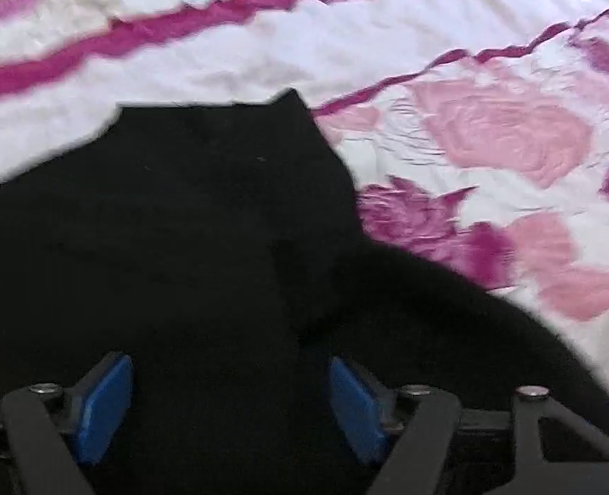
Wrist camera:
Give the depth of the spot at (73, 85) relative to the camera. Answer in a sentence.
It's 15.6 inches away.
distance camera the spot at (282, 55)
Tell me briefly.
15.5 inches.
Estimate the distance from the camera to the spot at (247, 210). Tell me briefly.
Depth: 9.5 inches.
